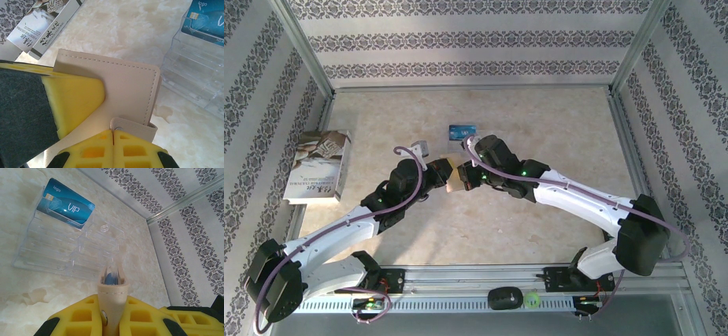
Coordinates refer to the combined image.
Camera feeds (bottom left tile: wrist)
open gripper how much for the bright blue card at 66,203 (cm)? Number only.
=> 5.5
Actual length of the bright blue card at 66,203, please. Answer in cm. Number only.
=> 8.7
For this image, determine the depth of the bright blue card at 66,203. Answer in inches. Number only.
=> 9.3
